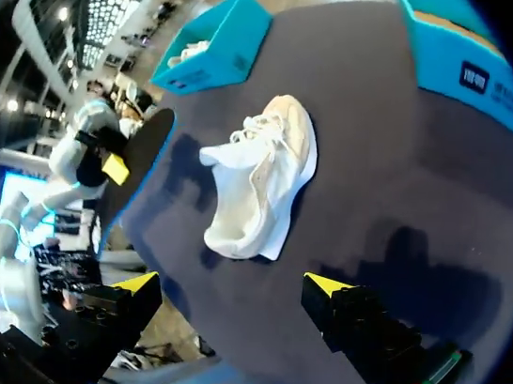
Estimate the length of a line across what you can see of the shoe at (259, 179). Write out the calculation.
Actual span ~ 22.3 cm
Endpoints: (256, 115), (264, 257)
Span in pixels = sqrt((264 - 256)**2 + (257 - 115)**2) = 142 px
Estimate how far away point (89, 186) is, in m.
0.278
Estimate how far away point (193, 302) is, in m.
0.446
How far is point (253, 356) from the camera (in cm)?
30.9
